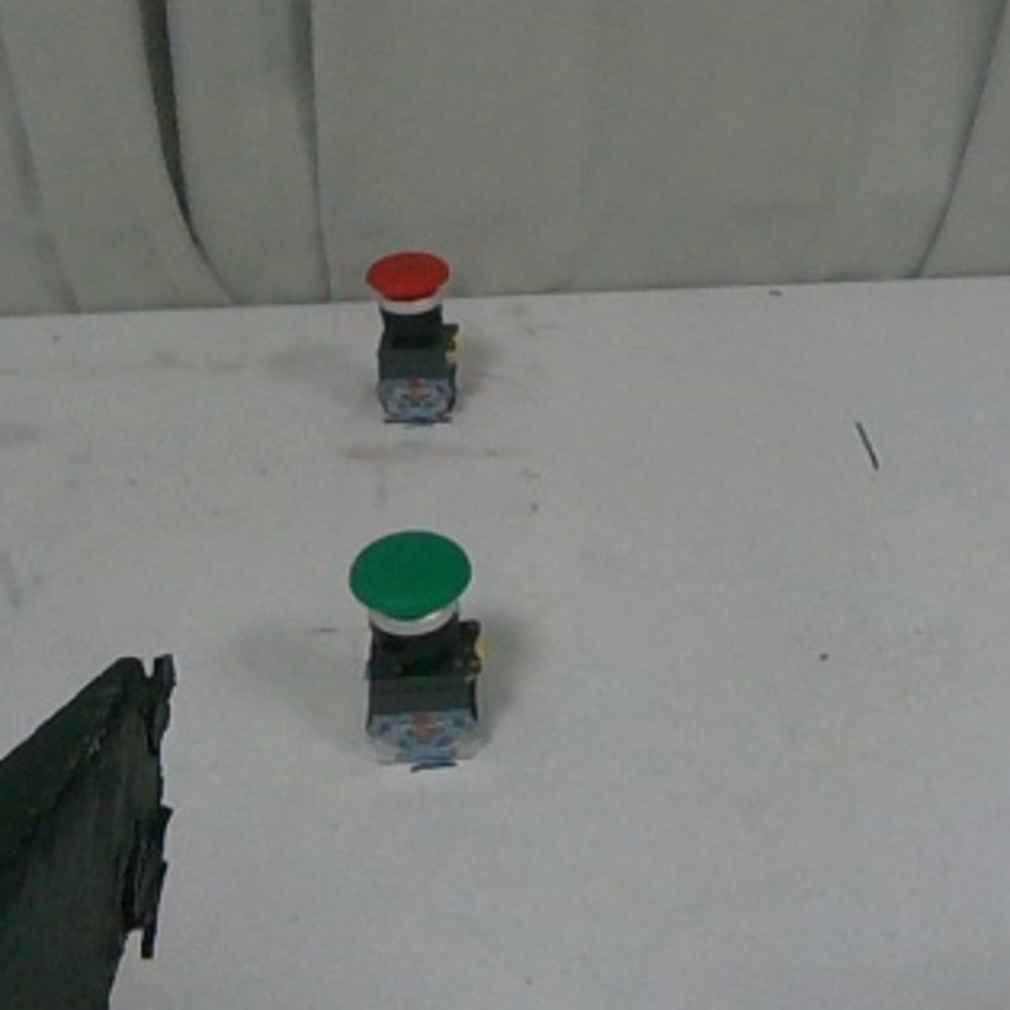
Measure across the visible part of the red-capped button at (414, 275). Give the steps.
True span ≈ 3.5 cm
Opposite edges: (370, 282), (446, 271)
Span in pixels = √((446 − 370)² + (282 − 271)²) = 77 px
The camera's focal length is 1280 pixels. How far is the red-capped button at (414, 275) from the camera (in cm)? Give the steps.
Depth = focal length × true span / span in pixels = 1280 × 3.5 / 77 = 58.2 cm
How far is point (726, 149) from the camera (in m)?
0.659
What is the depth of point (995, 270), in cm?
71.9
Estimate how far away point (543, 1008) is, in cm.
35.3
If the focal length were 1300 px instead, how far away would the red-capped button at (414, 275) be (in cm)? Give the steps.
Depth = focal length × true span / span in pixels = 1300 × 3.5 / 77 = 59.1 cm
